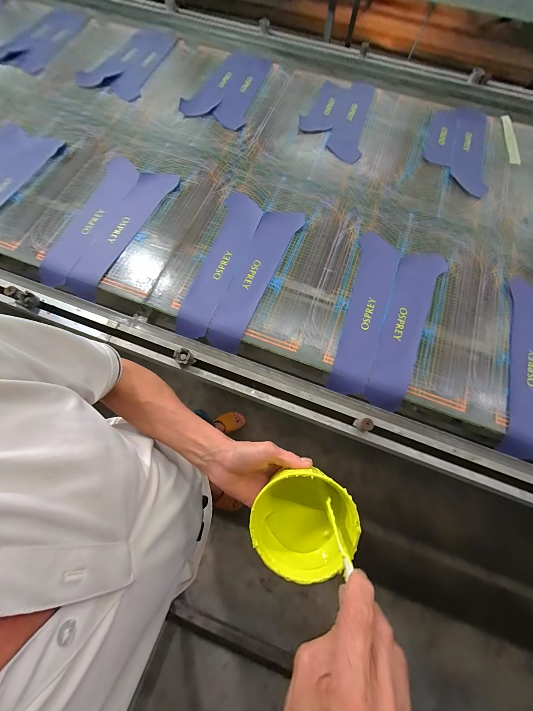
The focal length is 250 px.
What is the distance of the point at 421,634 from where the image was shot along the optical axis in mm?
946

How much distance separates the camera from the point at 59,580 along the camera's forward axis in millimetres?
153

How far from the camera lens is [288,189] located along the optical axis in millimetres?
696

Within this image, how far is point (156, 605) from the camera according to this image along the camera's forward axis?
0.856ft

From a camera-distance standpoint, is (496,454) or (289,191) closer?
(496,454)

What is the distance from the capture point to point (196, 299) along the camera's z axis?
0.606 m

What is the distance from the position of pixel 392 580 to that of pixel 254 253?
1.362 meters

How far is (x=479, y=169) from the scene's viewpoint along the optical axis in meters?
0.714

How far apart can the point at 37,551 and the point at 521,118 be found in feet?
4.592

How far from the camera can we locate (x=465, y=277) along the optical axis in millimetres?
621

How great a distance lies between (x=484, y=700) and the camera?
0.883 meters

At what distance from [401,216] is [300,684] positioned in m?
0.851

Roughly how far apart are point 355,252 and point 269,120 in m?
0.502

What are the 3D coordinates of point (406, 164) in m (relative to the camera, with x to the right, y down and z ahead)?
(0.401, -0.548, 0.717)

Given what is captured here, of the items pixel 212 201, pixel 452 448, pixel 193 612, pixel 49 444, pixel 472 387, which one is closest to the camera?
pixel 49 444

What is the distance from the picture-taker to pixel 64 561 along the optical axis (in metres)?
0.158

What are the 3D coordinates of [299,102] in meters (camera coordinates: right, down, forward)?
(0.102, -0.790, 0.782)

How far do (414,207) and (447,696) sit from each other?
5.476 feet

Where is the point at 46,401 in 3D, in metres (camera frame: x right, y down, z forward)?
(-0.178, 0.037, 0.203)

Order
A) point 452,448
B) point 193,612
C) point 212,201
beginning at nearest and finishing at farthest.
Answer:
point 452,448, point 212,201, point 193,612

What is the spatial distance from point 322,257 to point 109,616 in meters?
0.686

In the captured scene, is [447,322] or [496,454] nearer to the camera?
[496,454]

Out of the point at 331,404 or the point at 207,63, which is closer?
the point at 331,404
